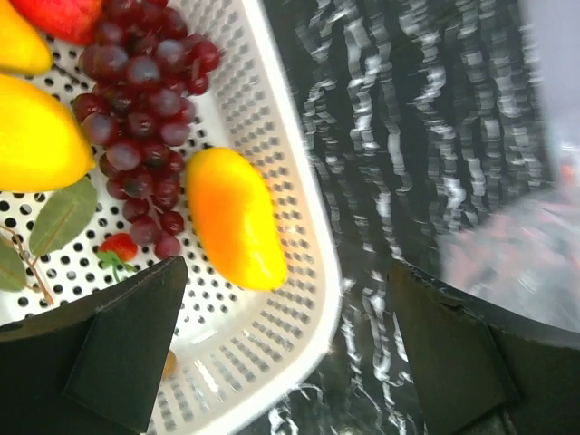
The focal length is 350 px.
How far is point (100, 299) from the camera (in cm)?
9.3
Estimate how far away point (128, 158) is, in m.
0.22
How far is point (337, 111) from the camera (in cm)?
38.1
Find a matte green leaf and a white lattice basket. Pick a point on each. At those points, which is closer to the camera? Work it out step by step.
Matte green leaf: at (67, 212), depth ≈ 25.3 cm
White lattice basket: at (245, 344), depth ≈ 28.5 cm
Depths: 25.3 < 28.5
Closer: matte green leaf
